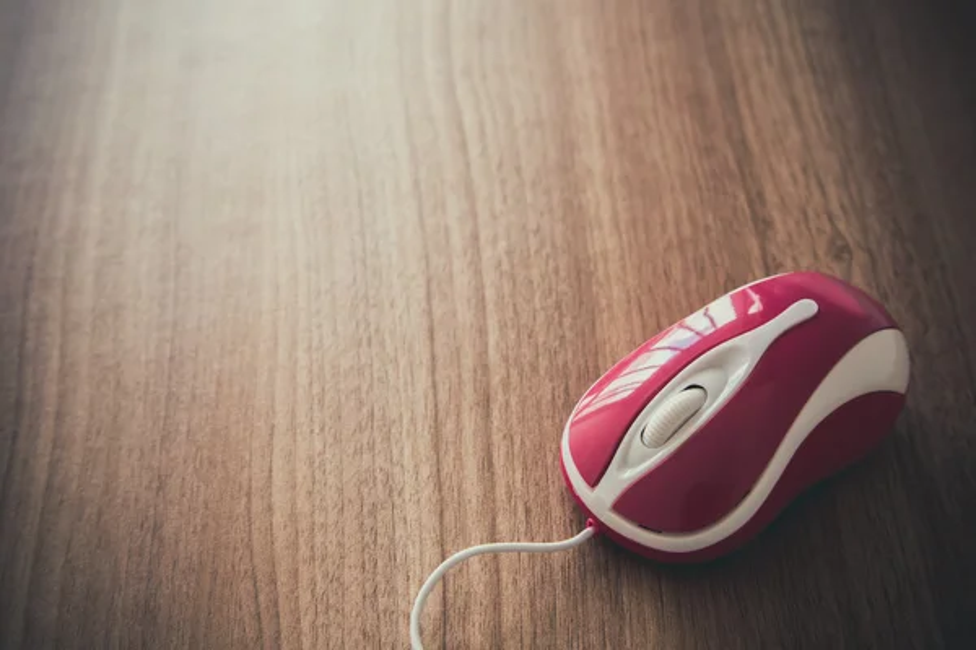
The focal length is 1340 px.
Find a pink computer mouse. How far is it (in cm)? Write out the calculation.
Location: (734, 413)
Edges: (584, 507), (890, 319)
Size in pixels = sqrt((890 - 584)**2 + (507 - 319)**2) = 359 px
Real size ~ 8.7 cm
Distance from the camera = focal length * real size / size in pixels = 1340 * 8.7 / 359 = 32.5 cm
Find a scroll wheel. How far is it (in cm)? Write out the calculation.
Location: (672, 416)
Edges: (644, 442), (703, 389)
Size in pixels = sqrt((703 - 644)**2 + (442 - 389)**2) = 79 px
Real size ~ 1.9 cm
Distance from the camera = focal length * real size / size in pixels = 1340 * 1.9 / 79 = 32.2 cm
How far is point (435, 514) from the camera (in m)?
0.344
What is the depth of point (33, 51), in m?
0.406
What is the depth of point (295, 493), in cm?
34.7
